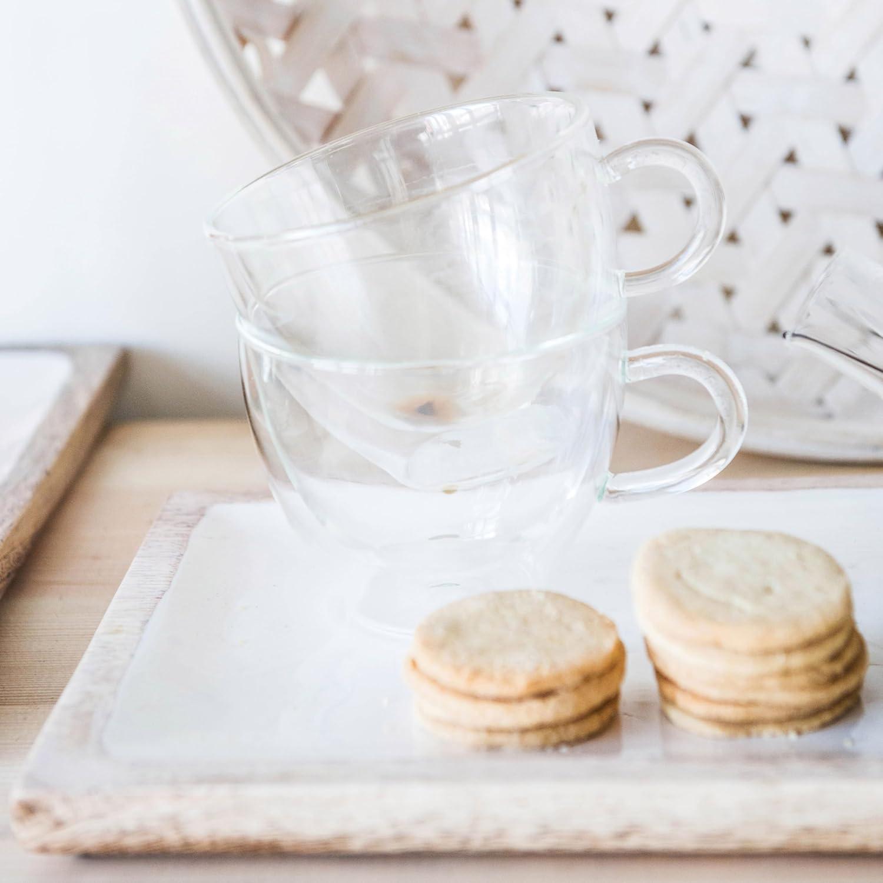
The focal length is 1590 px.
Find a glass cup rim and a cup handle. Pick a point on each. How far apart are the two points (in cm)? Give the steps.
Glass cup rim: at (421, 364), depth ≈ 38.5 cm
Cup handle: at (704, 206), depth ≈ 40.9 cm
Gap in the image plane ≈ 8.3 cm
Depth gap = 40.9 - 38.5 = 2.4 cm
Distance = sqrt(gap in the image plane^2 + depth gap^2) = sqrt(8.3^2 + 2.4^2) = 8.6 cm
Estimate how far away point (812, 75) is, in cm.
55.6
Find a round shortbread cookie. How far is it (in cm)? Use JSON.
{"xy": [515, 707], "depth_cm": 35.4}
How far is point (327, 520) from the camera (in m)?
0.428
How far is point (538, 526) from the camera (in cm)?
42.7
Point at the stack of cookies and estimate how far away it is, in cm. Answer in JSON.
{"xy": [749, 632], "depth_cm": 34.9}
